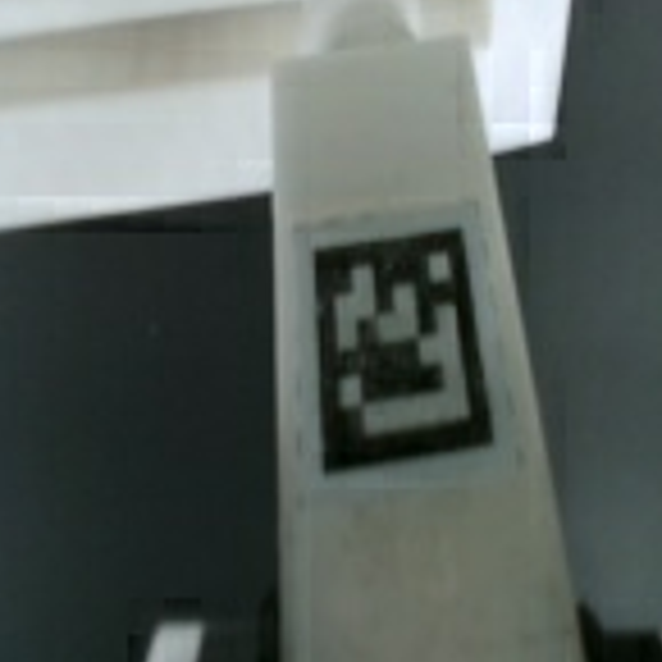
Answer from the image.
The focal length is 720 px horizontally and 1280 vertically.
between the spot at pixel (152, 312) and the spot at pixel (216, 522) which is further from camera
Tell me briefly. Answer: The farther one is the spot at pixel (216, 522).
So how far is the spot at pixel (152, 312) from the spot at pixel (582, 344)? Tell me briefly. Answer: Around 15.5 centimetres, point to point.
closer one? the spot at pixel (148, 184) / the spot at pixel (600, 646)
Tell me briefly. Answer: The spot at pixel (600, 646) is closest.
